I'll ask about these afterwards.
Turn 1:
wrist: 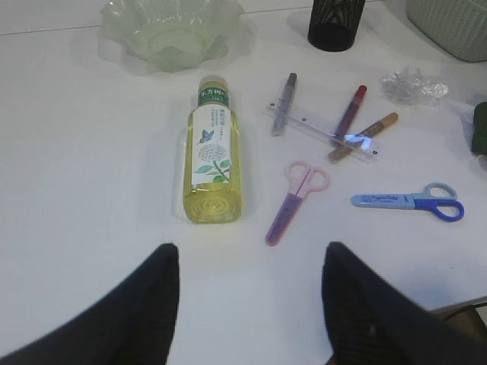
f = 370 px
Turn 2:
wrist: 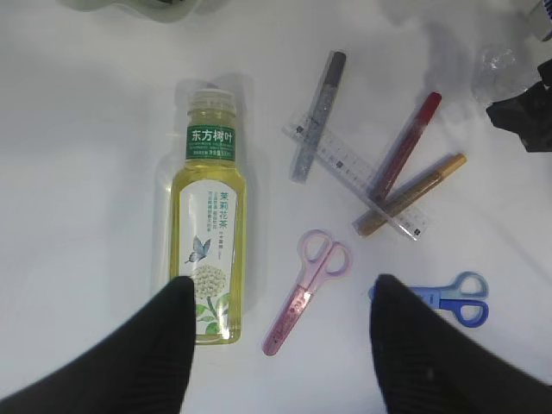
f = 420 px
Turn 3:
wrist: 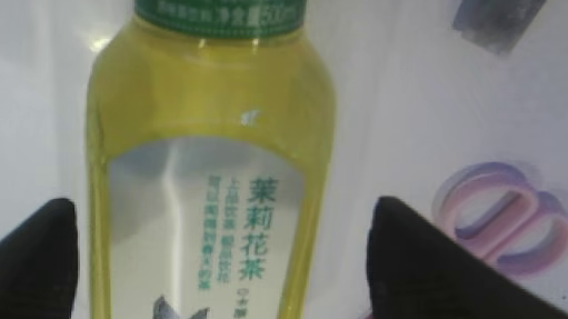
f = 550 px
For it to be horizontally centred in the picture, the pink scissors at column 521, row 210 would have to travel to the left.
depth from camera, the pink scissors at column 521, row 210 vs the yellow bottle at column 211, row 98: farther
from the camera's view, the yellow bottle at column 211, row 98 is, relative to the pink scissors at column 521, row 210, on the left.
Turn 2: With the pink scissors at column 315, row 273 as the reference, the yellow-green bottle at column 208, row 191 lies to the left in the picture.
